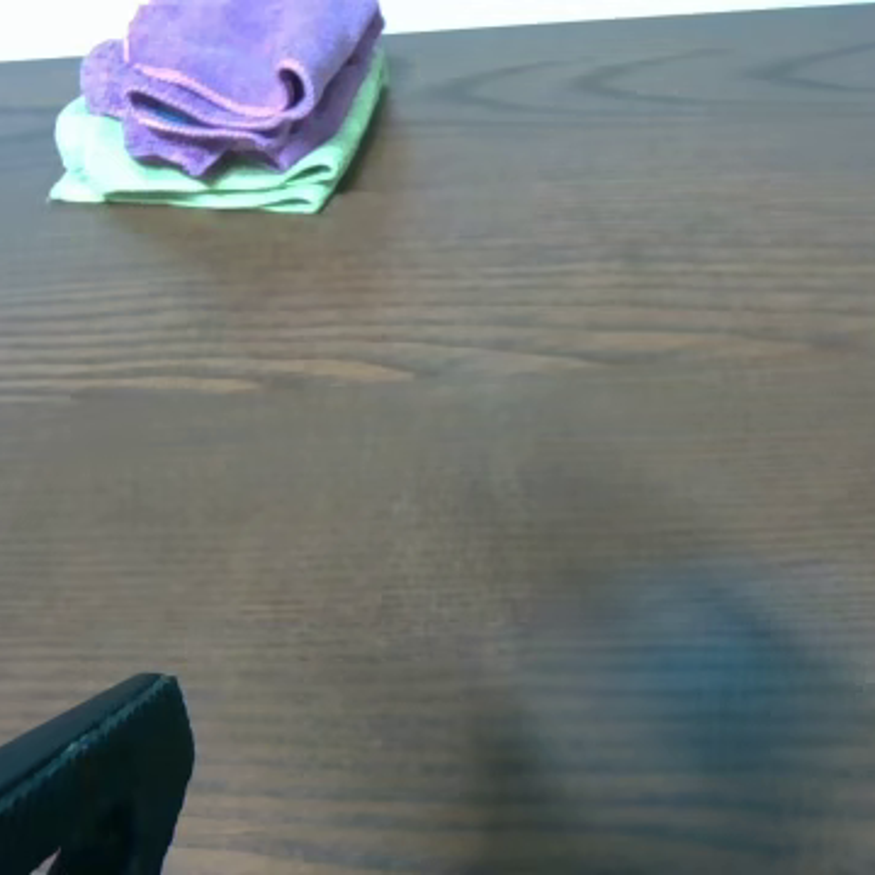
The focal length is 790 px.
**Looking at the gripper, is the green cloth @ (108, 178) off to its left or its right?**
left

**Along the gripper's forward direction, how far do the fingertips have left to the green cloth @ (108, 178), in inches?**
13.7

